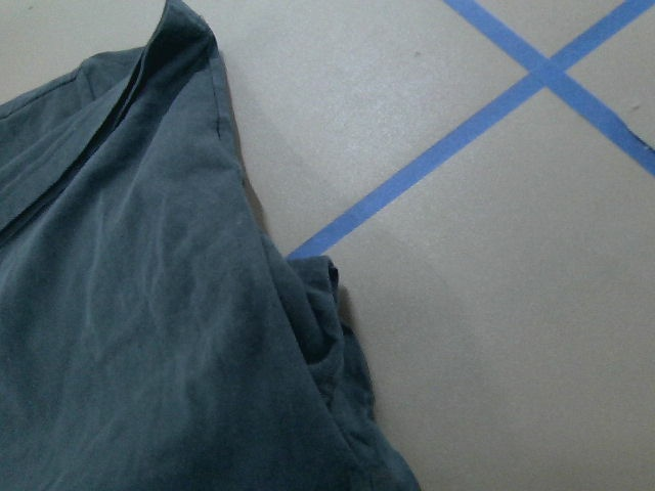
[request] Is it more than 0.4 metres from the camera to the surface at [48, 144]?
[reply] Nope.
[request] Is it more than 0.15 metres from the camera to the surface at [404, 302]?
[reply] Yep.
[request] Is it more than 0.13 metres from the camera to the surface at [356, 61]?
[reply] Yep.
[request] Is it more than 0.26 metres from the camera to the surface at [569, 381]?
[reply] Nope.
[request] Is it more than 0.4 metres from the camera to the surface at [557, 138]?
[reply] Nope.
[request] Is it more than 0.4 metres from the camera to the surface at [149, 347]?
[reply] Nope.
